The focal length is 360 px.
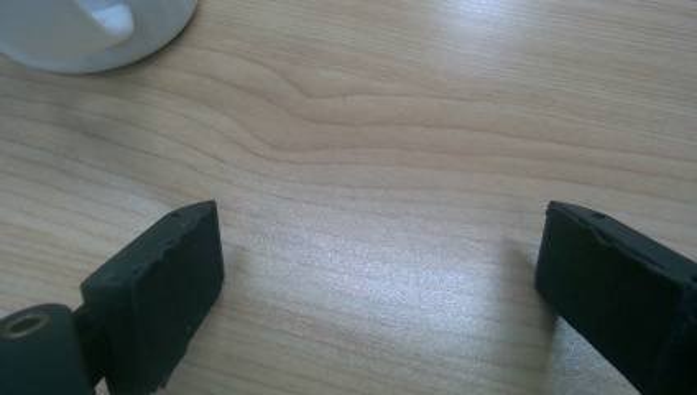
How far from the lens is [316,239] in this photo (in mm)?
107

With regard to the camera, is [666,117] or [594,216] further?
[666,117]

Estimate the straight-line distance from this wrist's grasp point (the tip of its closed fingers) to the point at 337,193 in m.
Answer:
0.014

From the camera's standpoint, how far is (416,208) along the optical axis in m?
0.112

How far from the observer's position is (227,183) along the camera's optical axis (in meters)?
0.115

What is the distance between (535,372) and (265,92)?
0.401 ft

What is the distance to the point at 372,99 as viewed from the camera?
0.131m

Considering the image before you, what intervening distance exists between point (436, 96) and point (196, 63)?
9.3 centimetres

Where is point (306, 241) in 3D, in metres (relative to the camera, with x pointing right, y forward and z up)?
(-0.012, 0.107, -0.013)

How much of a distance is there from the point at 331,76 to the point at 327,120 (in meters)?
0.021

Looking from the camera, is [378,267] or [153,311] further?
[378,267]

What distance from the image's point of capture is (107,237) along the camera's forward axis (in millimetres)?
106

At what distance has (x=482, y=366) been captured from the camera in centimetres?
9.3

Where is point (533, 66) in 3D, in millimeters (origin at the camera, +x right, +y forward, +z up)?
(72, 138, 51)

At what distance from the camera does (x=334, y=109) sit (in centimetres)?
12.9

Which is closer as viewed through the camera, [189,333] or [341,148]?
[189,333]

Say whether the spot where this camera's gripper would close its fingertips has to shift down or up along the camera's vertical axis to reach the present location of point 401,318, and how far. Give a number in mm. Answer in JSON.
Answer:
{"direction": "down", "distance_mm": 27}

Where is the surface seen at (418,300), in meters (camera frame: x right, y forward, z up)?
(0.020, 0.100, -0.029)

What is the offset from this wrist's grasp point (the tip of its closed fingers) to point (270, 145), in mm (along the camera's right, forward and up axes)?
(-35, 9, 24)

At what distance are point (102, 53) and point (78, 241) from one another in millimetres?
67

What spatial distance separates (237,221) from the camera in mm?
109

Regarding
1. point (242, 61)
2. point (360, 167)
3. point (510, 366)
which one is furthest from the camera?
point (242, 61)

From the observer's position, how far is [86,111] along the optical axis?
12.8cm

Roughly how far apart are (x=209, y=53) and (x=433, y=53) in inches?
3.49

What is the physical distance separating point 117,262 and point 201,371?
0.146 feet

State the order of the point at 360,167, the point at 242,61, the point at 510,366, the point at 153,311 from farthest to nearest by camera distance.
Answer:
the point at 242,61, the point at 360,167, the point at 510,366, the point at 153,311

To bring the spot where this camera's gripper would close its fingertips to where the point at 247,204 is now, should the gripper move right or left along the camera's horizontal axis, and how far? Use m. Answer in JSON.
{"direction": "left", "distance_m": 0.040}
